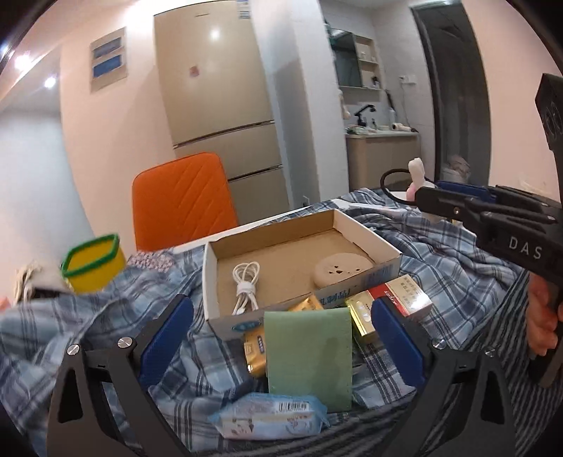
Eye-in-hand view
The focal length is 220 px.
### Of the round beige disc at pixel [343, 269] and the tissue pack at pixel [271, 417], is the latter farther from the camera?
No

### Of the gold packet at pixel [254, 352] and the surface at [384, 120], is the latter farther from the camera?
Yes

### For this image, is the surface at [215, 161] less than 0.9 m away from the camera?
Yes

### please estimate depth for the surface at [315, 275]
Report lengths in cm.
27.7 cm, roughly.

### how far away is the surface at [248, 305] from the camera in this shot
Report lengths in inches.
Around 10.1 in.

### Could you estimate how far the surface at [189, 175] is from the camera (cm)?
59.6 cm, roughly.

